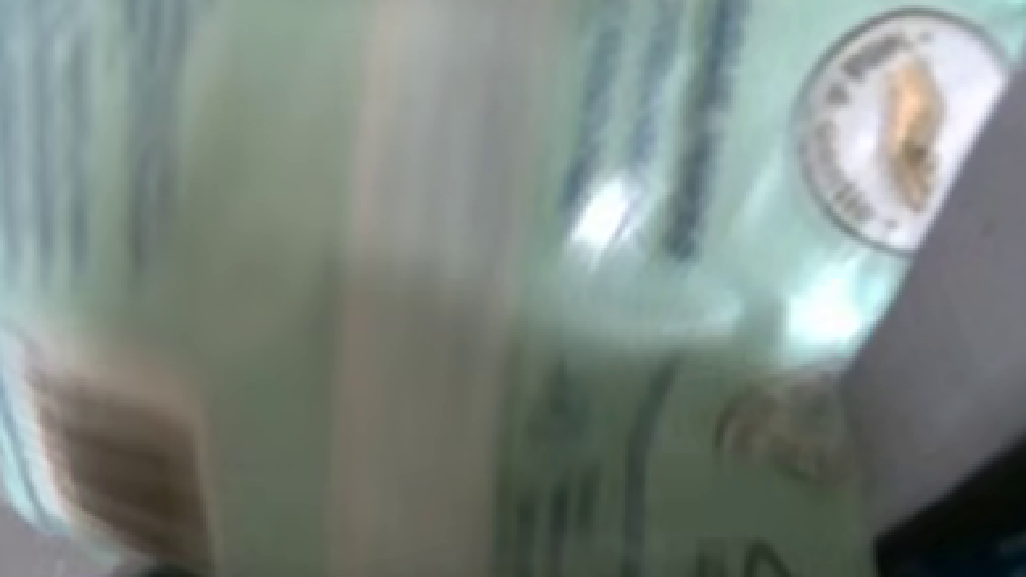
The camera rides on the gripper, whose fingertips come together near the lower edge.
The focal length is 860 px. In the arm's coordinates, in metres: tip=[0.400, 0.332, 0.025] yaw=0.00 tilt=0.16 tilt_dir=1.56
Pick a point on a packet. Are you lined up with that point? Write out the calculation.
Packet: at (478, 72)
Going straight down, the gripper lands at: (490, 523)
Offset right in the image ~ -0.002 m
Offset up in the image ~ 0.051 m
Image right, in the arm's axes = (cos(yaw), sin(yaw)) = (cos(0.00), sin(0.00)) = (1.000, 0.000)
Image up, in the arm's axes = (-sin(yaw), cos(yaw)) = (0.000, 1.000)
Move = offset right * image right + offset up * image up = -0.002 * (1.000, 0.000) + 0.051 * (0.000, 1.000) = (-0.002, 0.051) m
New position = tip + move = (0.400, 0.332) + (-0.002, 0.051) = (0.398, 0.383) m
Length of the move = sqrt((-0.002)**2 + 0.051**2) = 0.051 m
Lined up (within 0.02 m)? 0.051 >= 0.02, so no
